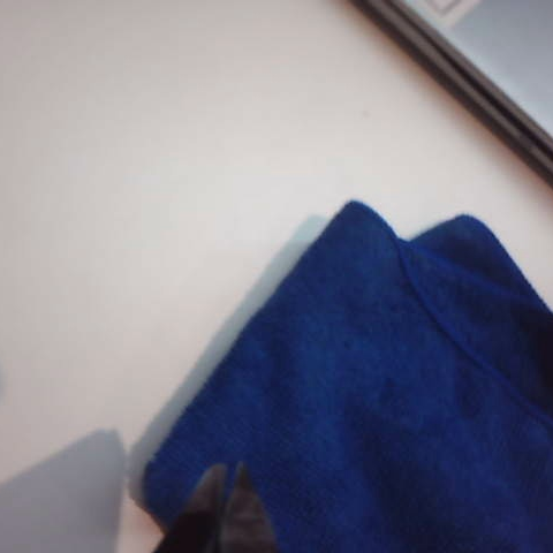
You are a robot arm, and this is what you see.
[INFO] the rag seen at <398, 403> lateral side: right
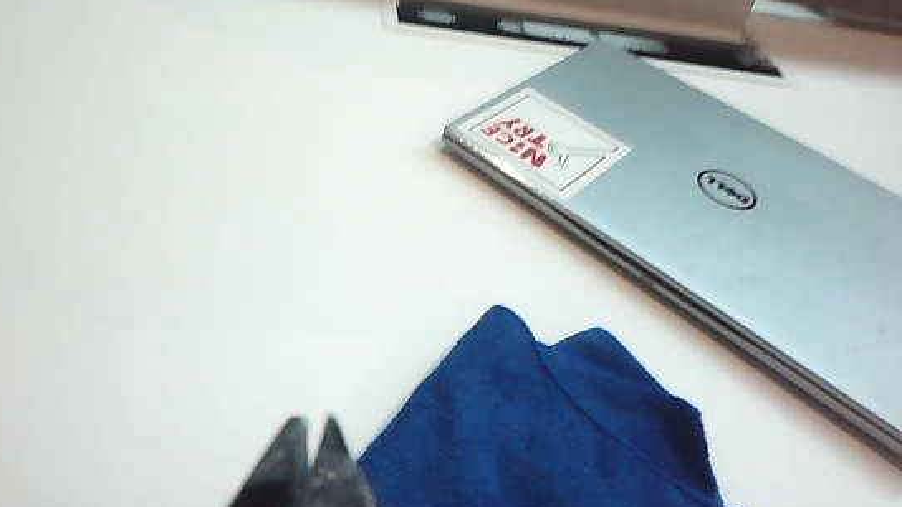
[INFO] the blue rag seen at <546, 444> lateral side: right
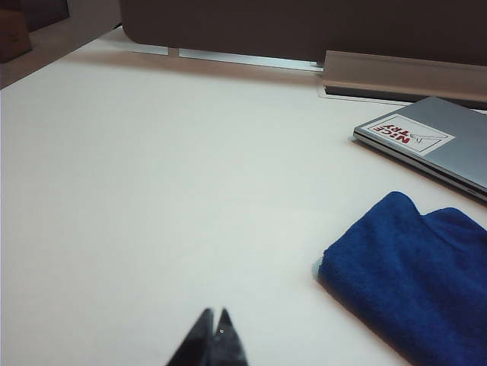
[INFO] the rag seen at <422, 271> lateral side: right
